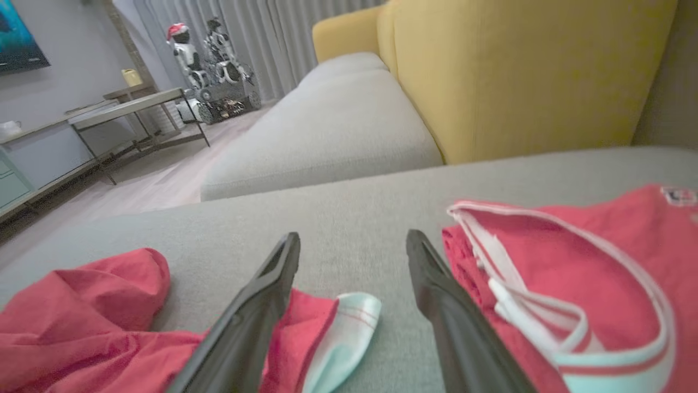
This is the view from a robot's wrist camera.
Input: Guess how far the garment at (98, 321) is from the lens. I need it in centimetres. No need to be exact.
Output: 18 cm
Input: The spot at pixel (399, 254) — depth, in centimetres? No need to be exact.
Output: 23 cm
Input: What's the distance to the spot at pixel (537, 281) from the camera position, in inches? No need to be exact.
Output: 7 in
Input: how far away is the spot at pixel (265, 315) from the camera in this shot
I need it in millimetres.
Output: 76 mm
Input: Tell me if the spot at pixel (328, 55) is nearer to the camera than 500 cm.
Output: Yep
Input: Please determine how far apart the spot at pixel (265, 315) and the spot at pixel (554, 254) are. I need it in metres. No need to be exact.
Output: 0.19 m
